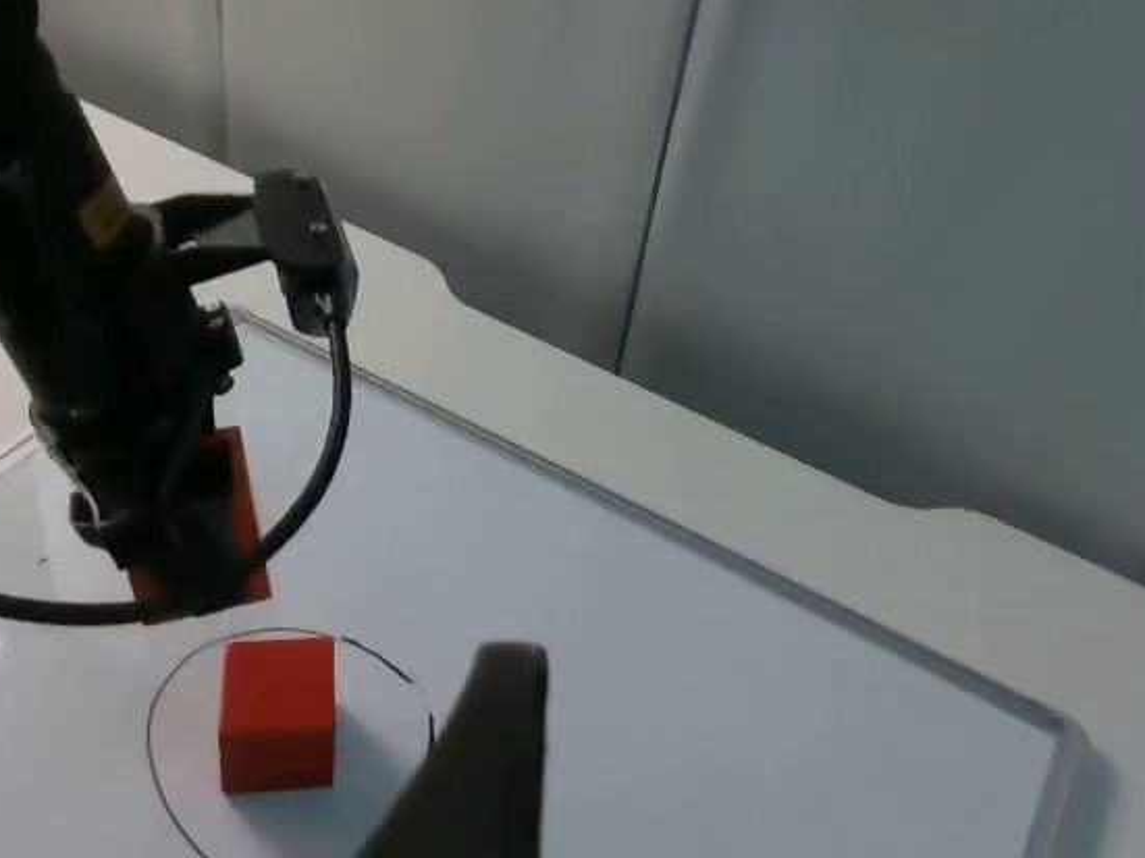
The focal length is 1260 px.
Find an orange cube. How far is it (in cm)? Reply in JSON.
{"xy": [248, 497], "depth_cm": 46.3}
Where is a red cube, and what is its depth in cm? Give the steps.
Position in the image: (277, 709)
Edges: (277, 638), (277, 790)
Size in pixels = 790 - 638 = 152 px
True size ≈ 6.9 cm
Depth = focal length × true size / size in pixels = 1260 × 6.9 / 152 = 57.2 cm
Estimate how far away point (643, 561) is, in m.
0.73
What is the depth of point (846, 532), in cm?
78.0
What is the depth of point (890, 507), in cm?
80.3
